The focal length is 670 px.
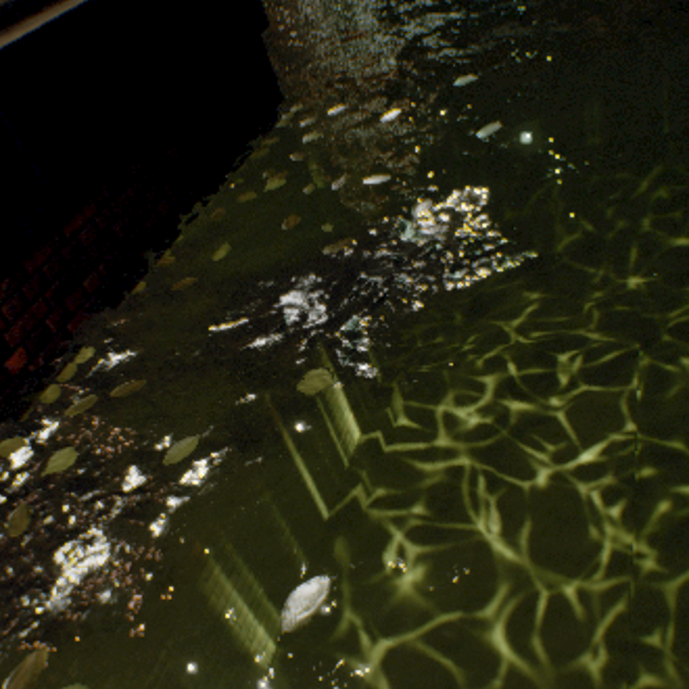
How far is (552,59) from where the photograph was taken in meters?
9.13

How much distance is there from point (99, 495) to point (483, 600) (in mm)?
3484

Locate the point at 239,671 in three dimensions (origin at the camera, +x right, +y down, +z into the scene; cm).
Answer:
(-75, 230, 458)

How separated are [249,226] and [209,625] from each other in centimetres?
278

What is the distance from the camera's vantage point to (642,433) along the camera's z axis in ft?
22.2

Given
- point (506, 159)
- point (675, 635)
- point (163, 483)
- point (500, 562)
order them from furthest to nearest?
point (506, 159) → point (500, 562) → point (675, 635) → point (163, 483)

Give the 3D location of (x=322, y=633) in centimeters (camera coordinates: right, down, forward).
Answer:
(-19, 232, 525)

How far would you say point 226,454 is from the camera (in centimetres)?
453

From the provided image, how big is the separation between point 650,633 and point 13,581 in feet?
15.3

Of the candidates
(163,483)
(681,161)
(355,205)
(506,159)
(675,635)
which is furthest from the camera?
(355,205)

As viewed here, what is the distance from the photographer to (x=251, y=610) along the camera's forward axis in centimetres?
475

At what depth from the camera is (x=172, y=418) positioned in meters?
4.03

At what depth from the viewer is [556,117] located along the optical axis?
9.60 metres

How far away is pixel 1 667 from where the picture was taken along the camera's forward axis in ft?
9.52

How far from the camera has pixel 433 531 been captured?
19.7 ft

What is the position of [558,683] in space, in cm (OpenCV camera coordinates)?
(159, 255, 502)

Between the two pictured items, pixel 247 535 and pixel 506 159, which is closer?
pixel 247 535

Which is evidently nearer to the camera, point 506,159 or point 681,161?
point 681,161

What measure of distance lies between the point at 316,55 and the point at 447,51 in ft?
6.29

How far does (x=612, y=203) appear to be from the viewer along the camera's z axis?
931 centimetres

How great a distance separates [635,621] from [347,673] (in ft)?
7.63

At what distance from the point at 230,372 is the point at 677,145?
293 inches
